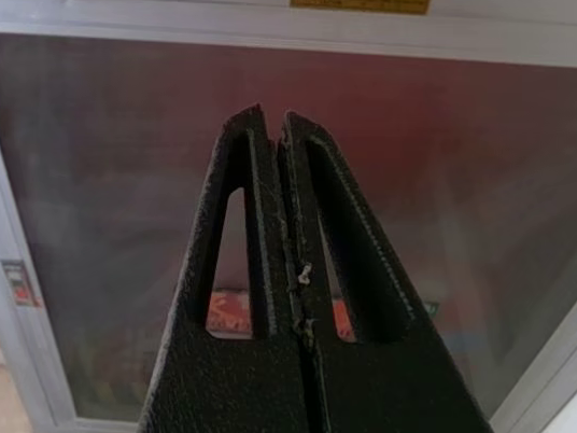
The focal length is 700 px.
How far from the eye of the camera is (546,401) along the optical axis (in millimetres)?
892

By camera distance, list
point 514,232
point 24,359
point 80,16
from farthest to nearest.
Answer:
point 24,359
point 514,232
point 80,16

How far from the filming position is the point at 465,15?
0.453m

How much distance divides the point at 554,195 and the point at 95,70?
0.385 m

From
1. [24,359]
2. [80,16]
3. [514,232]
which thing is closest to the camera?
[80,16]

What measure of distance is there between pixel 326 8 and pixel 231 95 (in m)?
0.105

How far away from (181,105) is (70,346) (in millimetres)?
434

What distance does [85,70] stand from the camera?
0.500m

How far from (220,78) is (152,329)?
15.41 inches

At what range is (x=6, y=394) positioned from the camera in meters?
1.236

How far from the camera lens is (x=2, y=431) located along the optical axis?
119.1 centimetres

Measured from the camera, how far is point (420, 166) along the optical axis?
577mm

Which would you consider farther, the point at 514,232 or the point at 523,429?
the point at 523,429

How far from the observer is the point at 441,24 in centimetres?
45.8

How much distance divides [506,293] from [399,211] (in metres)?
0.167

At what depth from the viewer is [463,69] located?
49.7 centimetres

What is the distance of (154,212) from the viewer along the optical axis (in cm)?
63.3

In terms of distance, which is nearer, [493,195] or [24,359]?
[493,195]

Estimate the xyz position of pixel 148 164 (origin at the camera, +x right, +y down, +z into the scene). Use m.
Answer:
(-0.120, -0.045, 0.581)

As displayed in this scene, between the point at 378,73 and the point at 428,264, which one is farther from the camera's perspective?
the point at 428,264

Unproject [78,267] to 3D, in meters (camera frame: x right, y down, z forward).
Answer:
(-0.218, 0.052, 0.708)

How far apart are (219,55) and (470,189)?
0.805ft

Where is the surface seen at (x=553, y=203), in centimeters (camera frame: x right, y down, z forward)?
(21.8, -1.3, 60.7)
